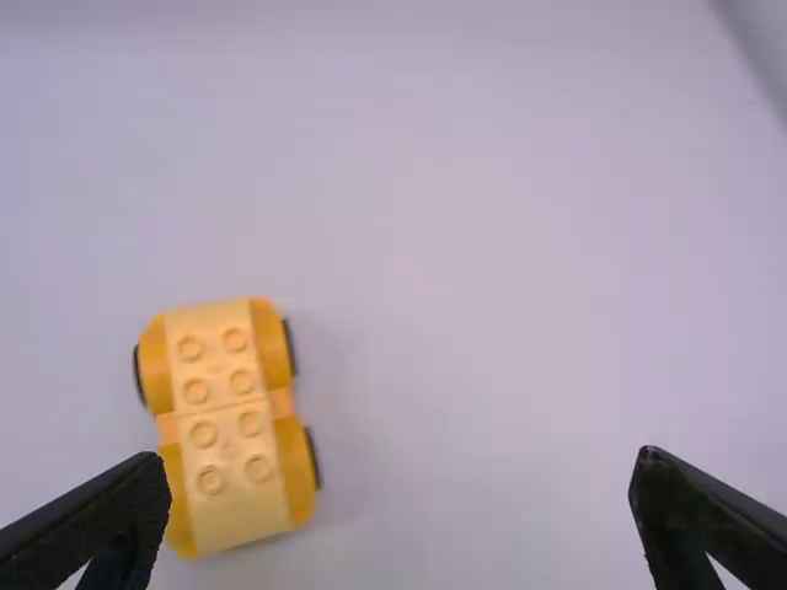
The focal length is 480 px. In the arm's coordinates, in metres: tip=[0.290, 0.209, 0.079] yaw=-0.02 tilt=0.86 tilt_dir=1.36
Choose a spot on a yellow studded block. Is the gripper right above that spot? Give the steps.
Yellow studded block: pixel (214, 363)
Going straight down, the gripper lands at: (337, 489)
Offset right in the picture ≈ -0.051 m
Offset up in the picture ≈ 0.042 m
Picture right, in the arm's axes = (cos(yaw), sin(yaw)) = (cos(-0.02), sin(-0.02)) = (1.000, -0.020)
Picture up, in the arm's axes = (-sin(yaw), cos(yaw)) = (0.020, 1.000)
Move = offset right × picture right + offset up × picture up = -0.051 × (1.000, -0.020) + 0.042 × (0.020, 1.000) = (-0.050, 0.043) m
Target = tip + move = (0.290, 0.209) + (-0.050, 0.043) = (0.240, 0.252) m
Distance to move = √((-0.050)² + 0.043²) = 0.066 m
Lined up (within 0.02 m)? 0.066 ≥ 0.02, so no
